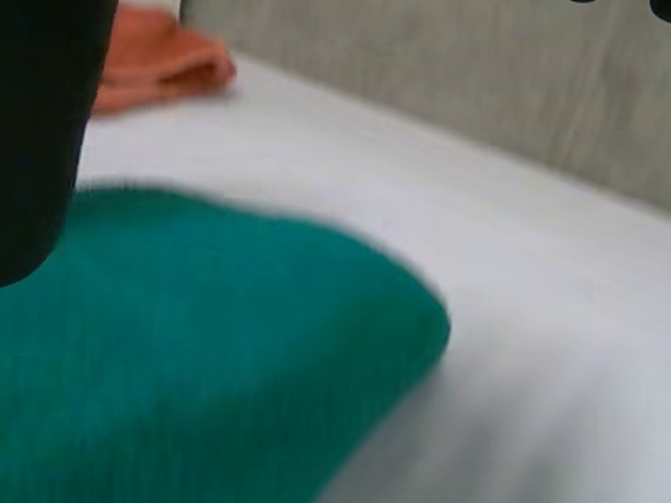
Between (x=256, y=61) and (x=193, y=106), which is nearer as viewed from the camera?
(x=193, y=106)

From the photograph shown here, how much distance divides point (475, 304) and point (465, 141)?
0.386 meters

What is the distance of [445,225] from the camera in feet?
1.462

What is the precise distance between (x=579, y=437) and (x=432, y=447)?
0.067m

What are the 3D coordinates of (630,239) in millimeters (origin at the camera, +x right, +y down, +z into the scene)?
(237, -9, 507)

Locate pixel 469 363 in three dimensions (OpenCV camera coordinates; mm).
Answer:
(61, 51, 298)

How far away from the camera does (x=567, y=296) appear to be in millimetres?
381

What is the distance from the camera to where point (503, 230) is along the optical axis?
46.2 cm

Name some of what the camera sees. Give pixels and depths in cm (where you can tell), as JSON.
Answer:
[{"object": "orange cloth", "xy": [160, 60], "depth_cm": 56.9}, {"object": "green cloth", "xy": [71, 406]}]

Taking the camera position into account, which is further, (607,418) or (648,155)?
(648,155)

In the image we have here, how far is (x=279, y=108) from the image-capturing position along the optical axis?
25.74 inches

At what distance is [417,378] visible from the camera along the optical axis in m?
0.277

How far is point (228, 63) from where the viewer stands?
0.606 m

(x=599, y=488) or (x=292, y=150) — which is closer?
(x=599, y=488)

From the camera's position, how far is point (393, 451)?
0.241m

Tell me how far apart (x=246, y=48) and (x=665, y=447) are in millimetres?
738

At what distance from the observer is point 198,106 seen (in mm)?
593

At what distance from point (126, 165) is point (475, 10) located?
408 mm
